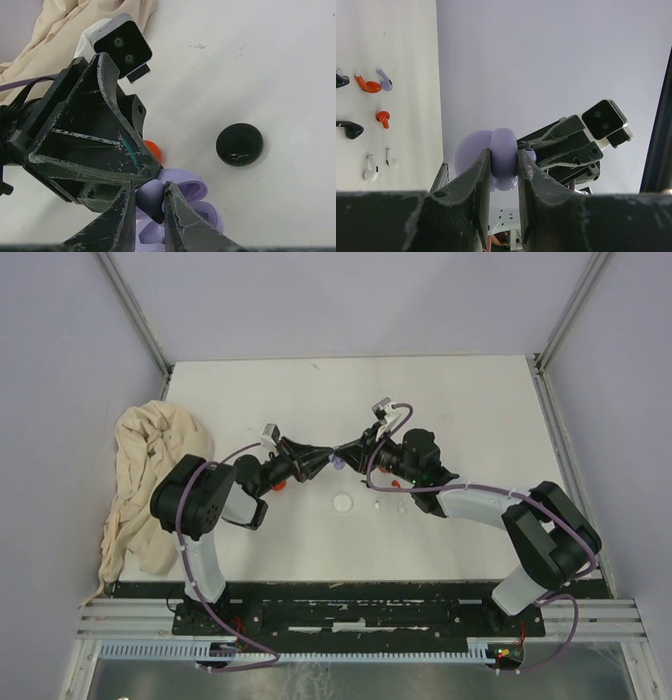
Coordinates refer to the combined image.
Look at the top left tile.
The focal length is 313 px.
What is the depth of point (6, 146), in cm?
24.7
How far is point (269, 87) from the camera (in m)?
0.363
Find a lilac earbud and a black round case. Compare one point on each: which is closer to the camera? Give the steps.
Lilac earbud: pixel (155, 197), depth ~ 13.9 cm
Black round case: pixel (239, 144), depth ~ 32.1 cm
Depths: 13.9 < 32.1
Closer to the camera: lilac earbud
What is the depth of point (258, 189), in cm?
30.5
